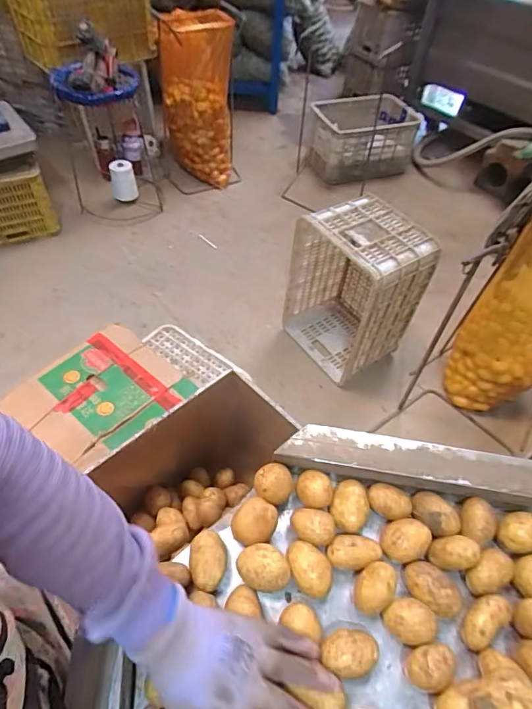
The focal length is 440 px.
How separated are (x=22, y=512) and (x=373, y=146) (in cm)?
278.8

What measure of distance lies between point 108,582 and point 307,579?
0.228 m

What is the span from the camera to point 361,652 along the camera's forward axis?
0.443 meters

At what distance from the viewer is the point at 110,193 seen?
2.368 metres

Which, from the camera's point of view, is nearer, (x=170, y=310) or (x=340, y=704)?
(x=340, y=704)

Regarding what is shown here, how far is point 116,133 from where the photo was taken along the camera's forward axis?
8.124ft

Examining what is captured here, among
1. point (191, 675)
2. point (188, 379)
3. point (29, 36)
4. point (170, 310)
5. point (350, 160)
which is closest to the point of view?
point (191, 675)

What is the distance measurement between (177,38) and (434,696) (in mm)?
2498

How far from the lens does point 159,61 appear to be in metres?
2.288

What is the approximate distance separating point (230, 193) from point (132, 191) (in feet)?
1.821

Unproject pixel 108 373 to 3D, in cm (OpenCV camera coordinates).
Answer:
(-39.9, 4.7, 111.5)

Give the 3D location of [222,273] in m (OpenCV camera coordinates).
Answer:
(-0.212, -0.393, 2.133)

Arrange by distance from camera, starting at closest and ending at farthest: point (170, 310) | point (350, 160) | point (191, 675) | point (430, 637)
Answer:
1. point (191, 675)
2. point (430, 637)
3. point (170, 310)
4. point (350, 160)

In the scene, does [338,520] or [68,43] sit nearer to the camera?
[338,520]

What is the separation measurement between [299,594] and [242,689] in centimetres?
12.8

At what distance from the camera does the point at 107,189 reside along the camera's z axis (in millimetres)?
2392

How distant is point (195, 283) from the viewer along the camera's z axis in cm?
204.7

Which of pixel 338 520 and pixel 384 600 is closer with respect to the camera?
pixel 384 600

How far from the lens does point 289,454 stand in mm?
560

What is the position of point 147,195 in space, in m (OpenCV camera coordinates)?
(-0.631, -0.844, 2.341)

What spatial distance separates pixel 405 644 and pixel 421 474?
0.600 feet

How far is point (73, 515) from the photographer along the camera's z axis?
0.330m

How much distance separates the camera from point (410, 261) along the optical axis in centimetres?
131.6
